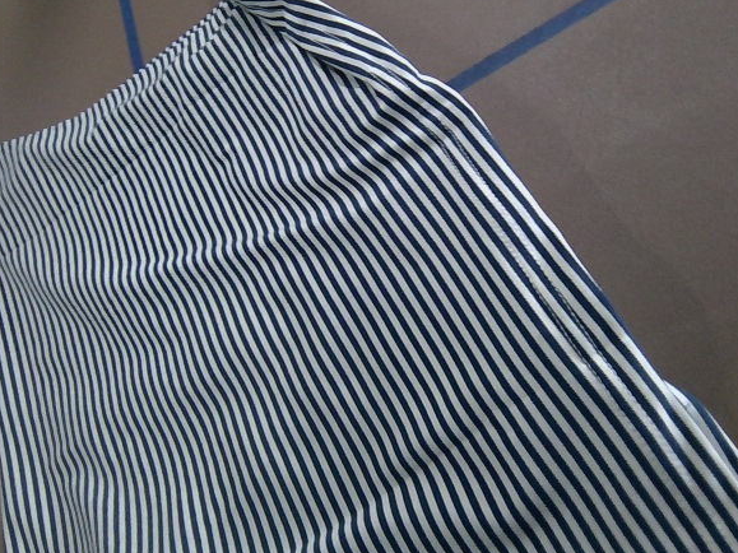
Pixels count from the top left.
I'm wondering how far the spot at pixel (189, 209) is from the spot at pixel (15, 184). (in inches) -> 6.5in.
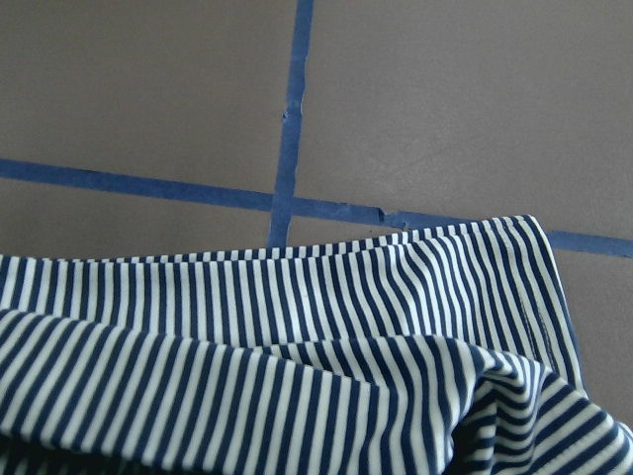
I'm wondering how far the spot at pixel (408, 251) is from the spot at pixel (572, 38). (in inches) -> 7.8in.
